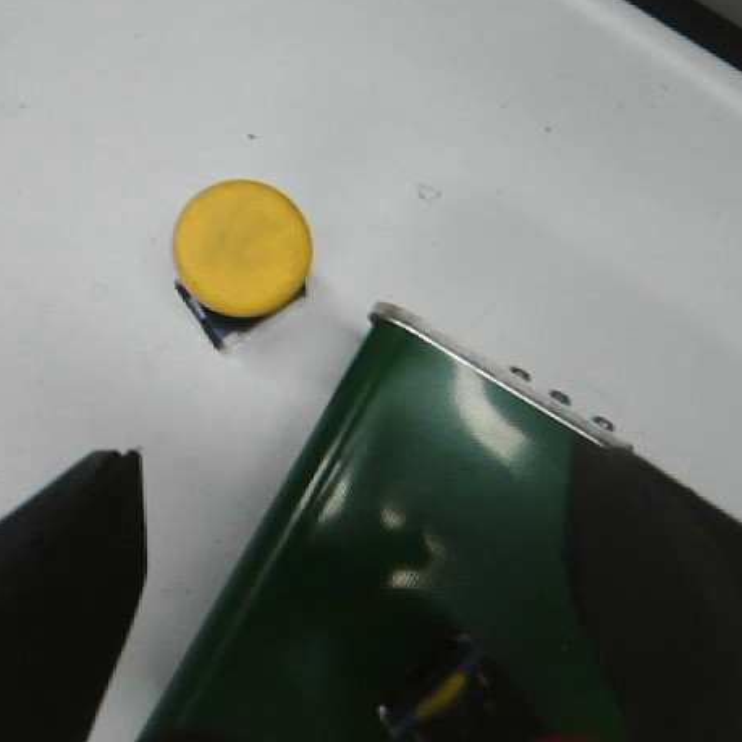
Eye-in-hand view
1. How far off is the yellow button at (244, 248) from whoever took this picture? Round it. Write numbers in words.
twenty-two centimetres
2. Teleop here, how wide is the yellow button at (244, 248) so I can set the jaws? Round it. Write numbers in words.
four centimetres
